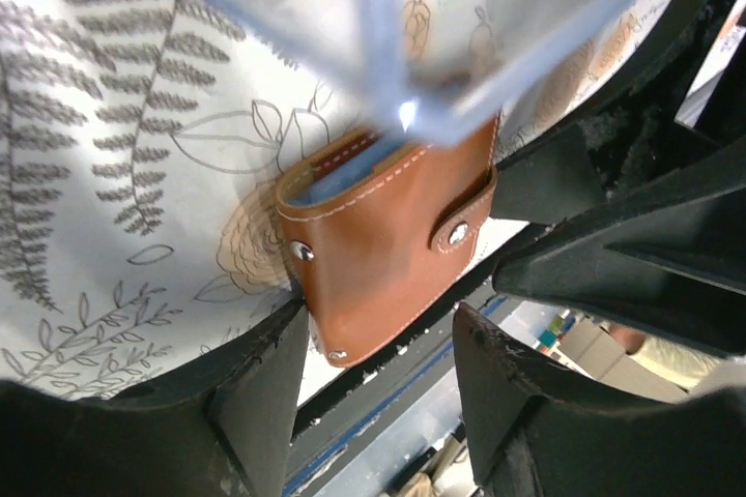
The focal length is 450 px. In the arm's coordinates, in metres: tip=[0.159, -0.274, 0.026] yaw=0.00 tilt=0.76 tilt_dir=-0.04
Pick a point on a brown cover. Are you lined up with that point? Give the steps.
Brown cover: at (384, 266)
Where the gripper would land if lowered straight down: (371, 305)
Gap right in the image ≈ 0.006 m
Gap up in the image ≈ 0.017 m
Image right, in the arm's axes = (cos(yaw), sin(yaw)) = (cos(0.00), sin(0.00)) = (1.000, 0.000)
Image up, in the arm's axes = (-sin(yaw), cos(yaw)) = (0.000, 1.000)
Move = gap right · image right + gap up · image up = 0.006 · (1.000, 0.000) + 0.017 · (0.000, 1.000) = (0.006, 0.017) m
Goal = tip + move = (0.159, -0.274) + (0.006, 0.017) = (0.165, -0.257) m
Distance to move = √(0.006² + 0.017²) = 0.018 m
Lined up (within 0.02 m)? 0.018 < 0.02, so yes
